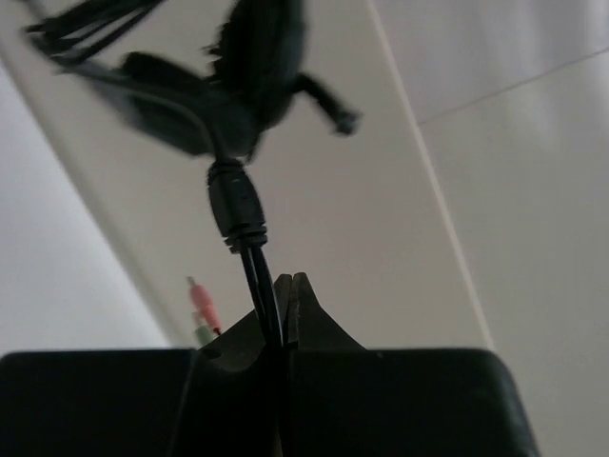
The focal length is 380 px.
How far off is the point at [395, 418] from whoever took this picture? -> roughly 3.0cm
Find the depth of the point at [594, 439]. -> roughly 65.5cm
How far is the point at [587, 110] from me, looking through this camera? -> roughly 46.7cm
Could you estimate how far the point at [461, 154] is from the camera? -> roughly 52.2cm
